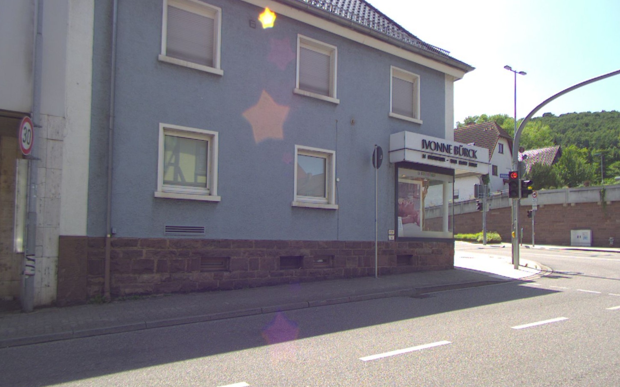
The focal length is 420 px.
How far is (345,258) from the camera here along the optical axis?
36.6ft

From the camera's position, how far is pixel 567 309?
7481 mm

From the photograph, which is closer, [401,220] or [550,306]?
[550,306]

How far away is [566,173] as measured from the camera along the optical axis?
55.2 meters

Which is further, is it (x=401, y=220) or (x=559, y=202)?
(x=559, y=202)

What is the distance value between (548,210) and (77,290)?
40.2 metres

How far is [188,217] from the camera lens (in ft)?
28.8

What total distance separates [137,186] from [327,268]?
5.06m

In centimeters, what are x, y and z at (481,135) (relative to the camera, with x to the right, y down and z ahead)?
(2054, -670, 5218)

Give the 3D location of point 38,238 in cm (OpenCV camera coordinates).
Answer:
(-474, 75, 709)

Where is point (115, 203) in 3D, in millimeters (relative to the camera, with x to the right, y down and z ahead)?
(-3746, 173, 7933)

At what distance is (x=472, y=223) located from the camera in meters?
44.2

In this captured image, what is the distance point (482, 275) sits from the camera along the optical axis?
11.8m

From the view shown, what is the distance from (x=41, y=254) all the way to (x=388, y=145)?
9.06 metres

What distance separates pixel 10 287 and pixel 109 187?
9.28ft

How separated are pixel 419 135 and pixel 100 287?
30.0 feet

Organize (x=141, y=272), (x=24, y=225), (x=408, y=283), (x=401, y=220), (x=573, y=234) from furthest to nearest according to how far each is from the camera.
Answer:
(x=573, y=234) → (x=401, y=220) → (x=408, y=283) → (x=141, y=272) → (x=24, y=225)

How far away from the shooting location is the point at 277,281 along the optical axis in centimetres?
985

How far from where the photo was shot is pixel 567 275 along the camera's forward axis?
12.3 m

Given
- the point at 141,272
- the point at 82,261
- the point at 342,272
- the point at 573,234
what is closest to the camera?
the point at 82,261

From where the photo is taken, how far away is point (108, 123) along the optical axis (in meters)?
7.88

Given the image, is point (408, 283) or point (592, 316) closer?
point (592, 316)

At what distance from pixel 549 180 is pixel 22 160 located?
5008 cm
